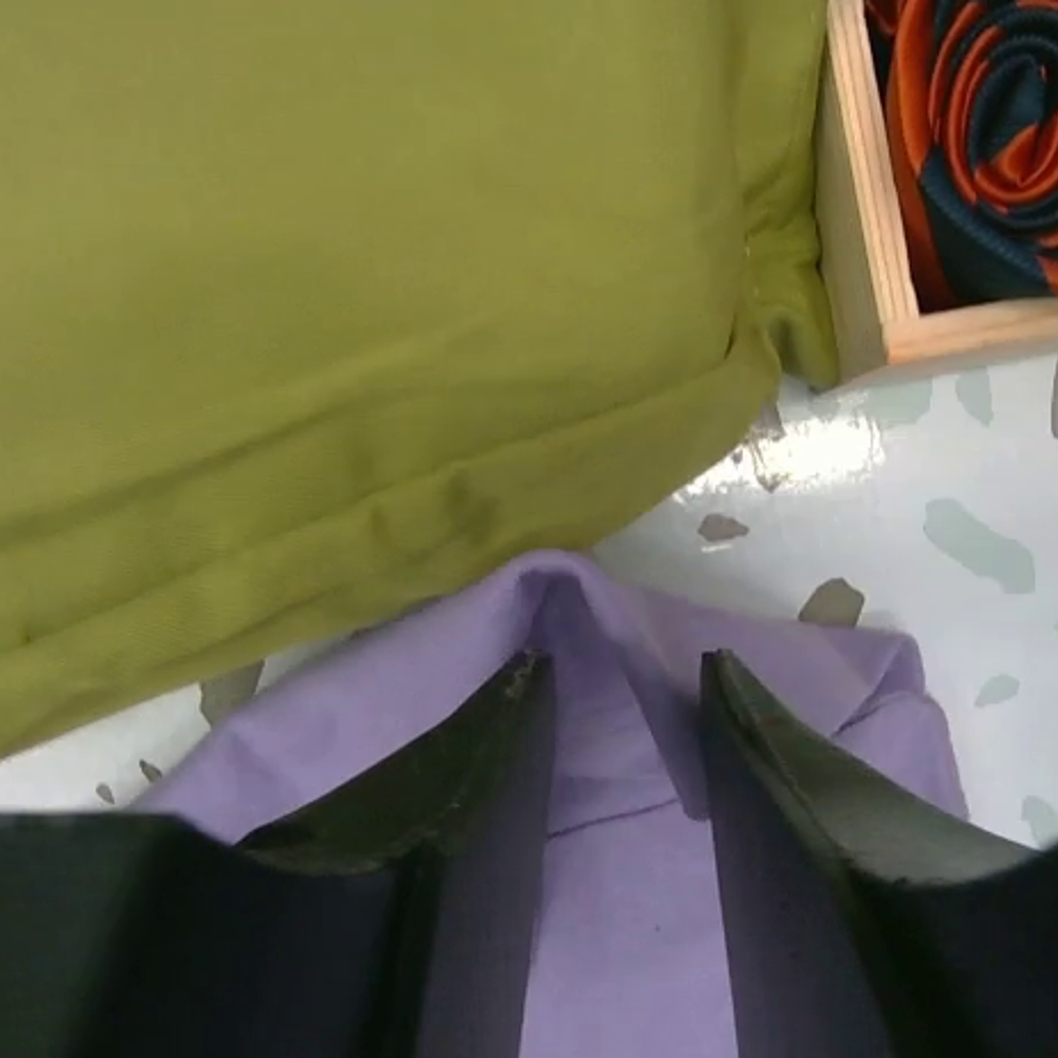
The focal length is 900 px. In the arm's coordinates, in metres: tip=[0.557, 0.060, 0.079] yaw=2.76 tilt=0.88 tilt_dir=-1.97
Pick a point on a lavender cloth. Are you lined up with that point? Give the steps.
Lavender cloth: pixel (627, 983)
Where the gripper would land, going straight down: (623, 664)
Gap right in the picture ≈ 0.001 m
Gap up in the picture ≈ -0.077 m
Picture right, in the arm's axes = (cos(yaw), sin(yaw)) = (cos(2.76), sin(2.76)) = (-0.928, 0.372)
Picture up, in the arm's axes = (-sin(yaw), cos(yaw)) = (-0.372, -0.928)
Move = gap right × picture right + gap up × picture up = 0.001 × (-0.928, 0.372) + (-0.077) × (-0.372, -0.928) = (0.028, 0.072) m
New position = tip + move = (0.557, 0.060) + (0.028, 0.072) = (0.585, 0.132) m
Distance to move = √(0.028² + 0.072²) = 0.077 m
Lined up (within 0.02 m)? 0.077 ≥ 0.02, so no
